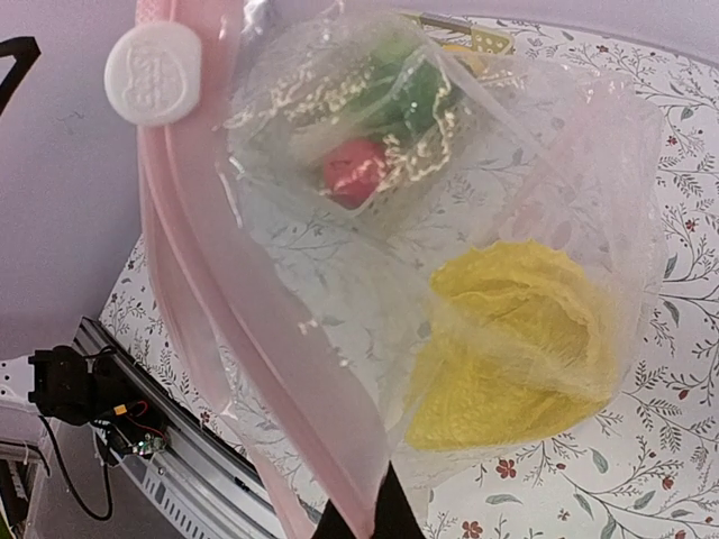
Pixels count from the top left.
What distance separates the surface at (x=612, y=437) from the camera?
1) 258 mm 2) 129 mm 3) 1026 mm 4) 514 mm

1

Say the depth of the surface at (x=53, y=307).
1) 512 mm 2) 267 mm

1

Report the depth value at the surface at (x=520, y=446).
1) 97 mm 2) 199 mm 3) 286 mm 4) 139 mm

3

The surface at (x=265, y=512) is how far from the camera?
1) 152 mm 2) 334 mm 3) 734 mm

2

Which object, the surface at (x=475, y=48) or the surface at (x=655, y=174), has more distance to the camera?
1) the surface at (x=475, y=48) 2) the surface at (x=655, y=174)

1

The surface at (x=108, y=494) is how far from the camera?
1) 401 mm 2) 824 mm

1

